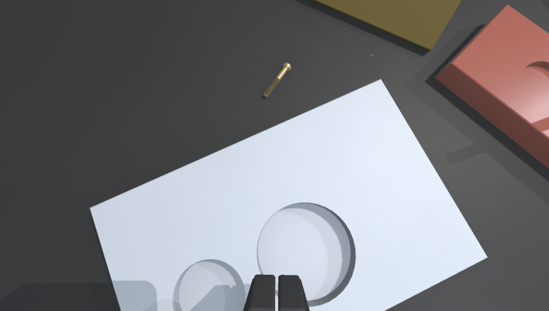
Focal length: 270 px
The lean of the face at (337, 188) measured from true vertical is 90 degrees.
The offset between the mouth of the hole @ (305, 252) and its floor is 0.4 in.
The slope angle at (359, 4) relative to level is 33 degrees.
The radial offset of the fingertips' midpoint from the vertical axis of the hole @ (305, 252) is 0.7 in.
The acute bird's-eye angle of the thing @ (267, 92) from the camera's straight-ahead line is 38 degrees.
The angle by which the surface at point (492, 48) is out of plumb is 90 degrees.
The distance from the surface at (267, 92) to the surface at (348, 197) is 2.8 in.
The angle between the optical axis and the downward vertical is 13 degrees.
